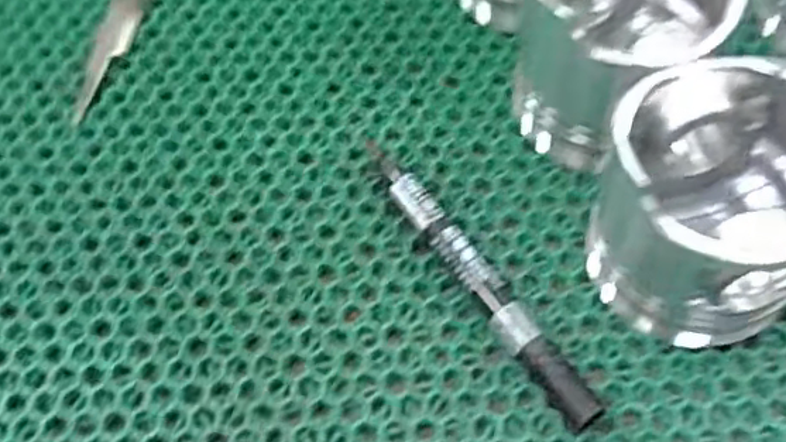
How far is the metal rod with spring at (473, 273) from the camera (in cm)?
33.8
